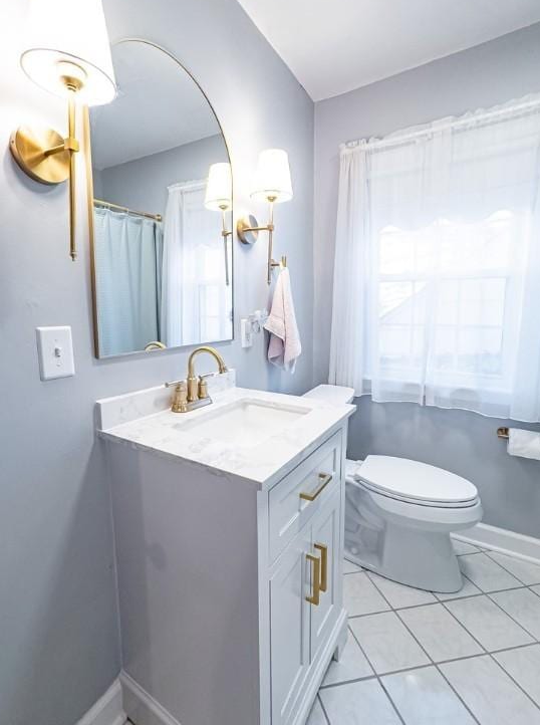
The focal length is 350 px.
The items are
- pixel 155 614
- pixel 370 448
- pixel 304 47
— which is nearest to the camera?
pixel 155 614

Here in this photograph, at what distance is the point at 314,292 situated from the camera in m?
2.19

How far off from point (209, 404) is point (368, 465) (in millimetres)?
929

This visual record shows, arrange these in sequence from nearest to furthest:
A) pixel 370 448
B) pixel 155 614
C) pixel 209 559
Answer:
pixel 209 559, pixel 155 614, pixel 370 448

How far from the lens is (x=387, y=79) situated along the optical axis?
73.3 inches

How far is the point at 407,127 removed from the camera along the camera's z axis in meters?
1.83

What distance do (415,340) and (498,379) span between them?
425 millimetres

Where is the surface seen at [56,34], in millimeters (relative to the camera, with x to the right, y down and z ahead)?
(-401, -615, 678)

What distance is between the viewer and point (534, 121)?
1540 millimetres

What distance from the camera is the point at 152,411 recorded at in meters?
1.08

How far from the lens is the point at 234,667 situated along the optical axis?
0.78 metres

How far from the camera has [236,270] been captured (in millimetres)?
1448

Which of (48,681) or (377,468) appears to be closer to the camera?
(48,681)

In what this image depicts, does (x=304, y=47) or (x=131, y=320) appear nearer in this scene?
(x=131, y=320)

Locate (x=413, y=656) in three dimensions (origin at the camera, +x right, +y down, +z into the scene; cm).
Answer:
(51, 106, 123)

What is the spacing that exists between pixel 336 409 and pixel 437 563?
0.99 metres

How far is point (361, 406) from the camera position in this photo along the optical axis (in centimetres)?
211

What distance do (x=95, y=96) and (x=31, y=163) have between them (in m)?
0.21

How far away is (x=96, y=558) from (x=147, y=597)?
178 millimetres

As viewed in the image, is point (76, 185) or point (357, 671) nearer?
point (76, 185)

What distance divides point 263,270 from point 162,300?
0.66m

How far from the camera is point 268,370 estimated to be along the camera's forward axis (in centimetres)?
170

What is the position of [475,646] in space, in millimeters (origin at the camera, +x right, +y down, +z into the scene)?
(759, 1050, 1265)
